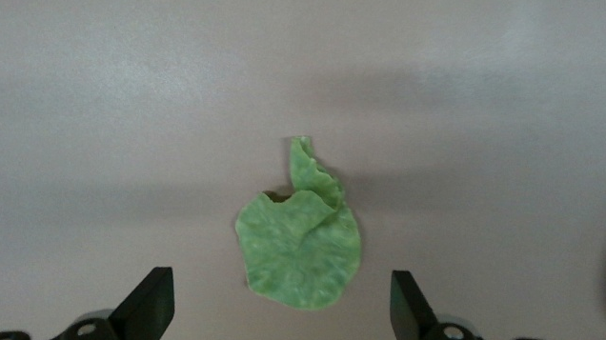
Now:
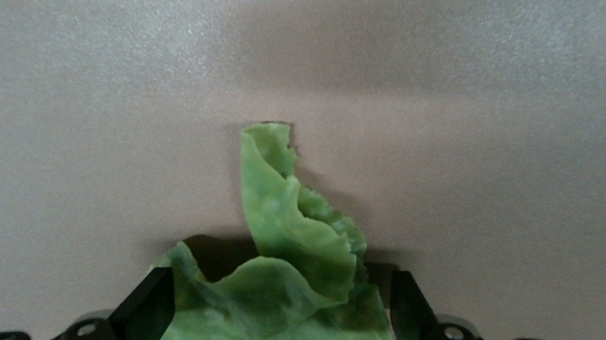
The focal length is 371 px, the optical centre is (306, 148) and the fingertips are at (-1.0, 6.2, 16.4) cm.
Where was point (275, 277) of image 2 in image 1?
[306, 200]
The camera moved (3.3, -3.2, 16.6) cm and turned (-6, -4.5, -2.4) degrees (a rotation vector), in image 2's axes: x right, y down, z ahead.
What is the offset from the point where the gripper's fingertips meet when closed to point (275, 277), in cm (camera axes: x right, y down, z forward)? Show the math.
In image 1: (306, 200)
Lens distortion: small
Without the rotation = (306, 200) rotated by (6, 4.5, 2.4) degrees = (334, 161)
Disparity in y = 161 - 277 = -116 px
Pixels from centre = 161 - 148 = 13 px
Depth = (focal length * move down - pixels from centre * move ahead) / disparity = (371 * (-3.2) - 13 * 16.6) / (-116) = (-1187.2 - 215.8) / (-116) = -1403 / (-116) = 12.1 cm
Right of the camera = (x - centre x) * depth / focal length = (275 - 306) * 12.1 / 371 = -1.0 cm
Down from the camera = (y - centre y) * depth / focal length = (277 - 148) * 12.1 / 371 = 4.2 cm
From the fingertips = (right, down, depth) - fingertips = (-1.0, 4.2, 12.1) - (-1.0, 6.2, 16.4) = (0.0, -2.0, -4.3) cm
Between the fingers? no
